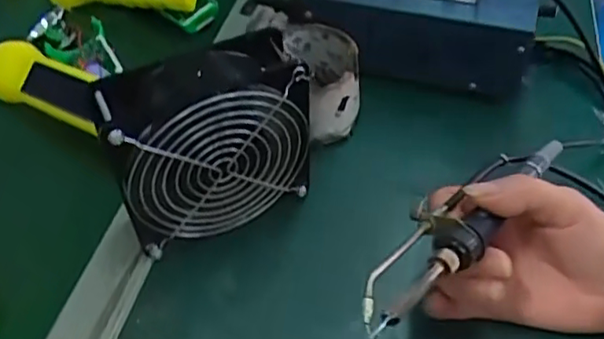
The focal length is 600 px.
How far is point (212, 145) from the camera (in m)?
0.34
